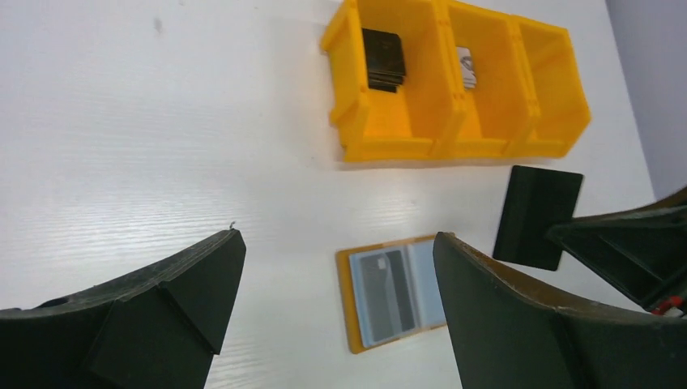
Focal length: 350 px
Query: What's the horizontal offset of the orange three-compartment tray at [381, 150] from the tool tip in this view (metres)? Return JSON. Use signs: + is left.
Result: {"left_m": -0.037}
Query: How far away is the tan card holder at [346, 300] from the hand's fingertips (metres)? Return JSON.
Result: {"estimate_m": 0.225}
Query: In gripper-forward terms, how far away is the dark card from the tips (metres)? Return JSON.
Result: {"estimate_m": 0.315}
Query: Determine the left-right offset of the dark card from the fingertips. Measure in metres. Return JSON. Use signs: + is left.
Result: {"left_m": -0.043}
